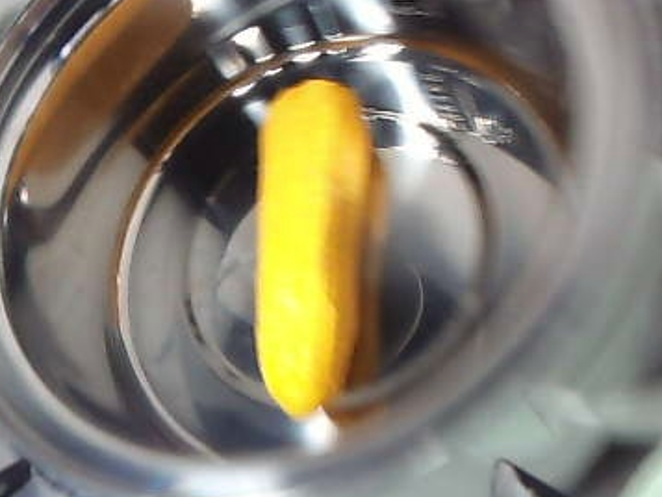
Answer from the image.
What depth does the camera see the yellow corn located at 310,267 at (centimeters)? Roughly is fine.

29 cm.

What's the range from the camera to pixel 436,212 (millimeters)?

Looks like 353 mm.

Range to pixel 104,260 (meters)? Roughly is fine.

Pixel 104,260 sits about 0.35 m away.

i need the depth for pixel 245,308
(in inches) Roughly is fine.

About 14 in.

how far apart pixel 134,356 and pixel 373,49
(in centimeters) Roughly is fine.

Looks like 16 cm.

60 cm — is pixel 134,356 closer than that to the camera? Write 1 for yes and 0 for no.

1

